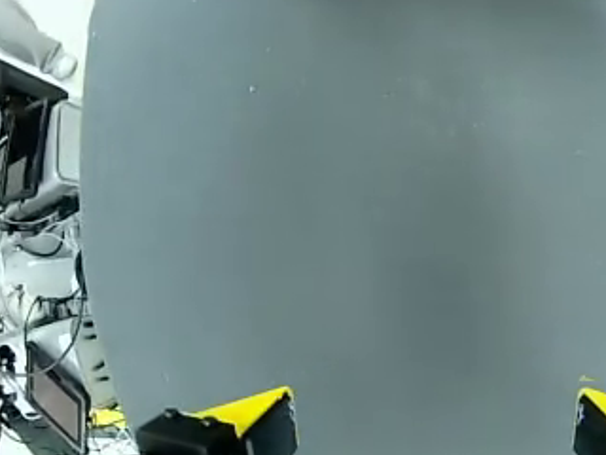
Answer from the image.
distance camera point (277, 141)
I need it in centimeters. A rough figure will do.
around 24 cm
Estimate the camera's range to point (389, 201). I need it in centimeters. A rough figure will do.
around 23 cm
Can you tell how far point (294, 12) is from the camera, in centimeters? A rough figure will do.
around 25 cm
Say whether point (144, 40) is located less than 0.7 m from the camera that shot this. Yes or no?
yes
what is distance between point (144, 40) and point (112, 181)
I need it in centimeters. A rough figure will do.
around 11 cm
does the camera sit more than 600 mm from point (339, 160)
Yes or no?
no
